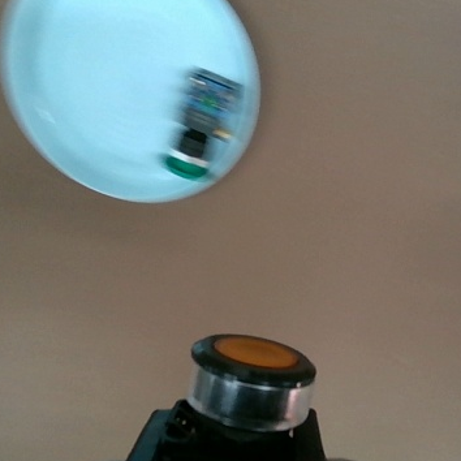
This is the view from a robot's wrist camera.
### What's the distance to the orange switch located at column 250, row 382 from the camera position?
I'd say 12.7 centimetres.

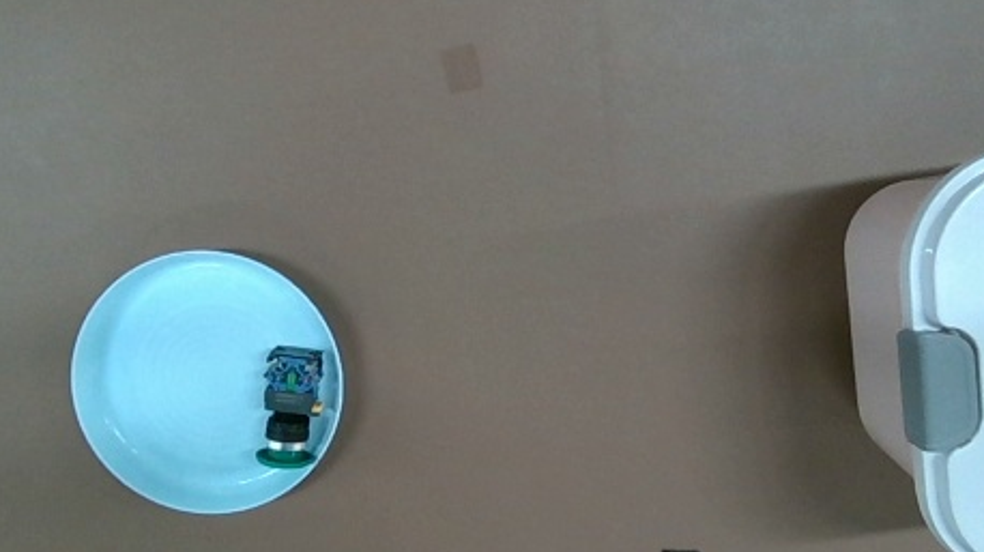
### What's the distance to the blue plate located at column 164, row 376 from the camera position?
I'd say 58.0 centimetres.

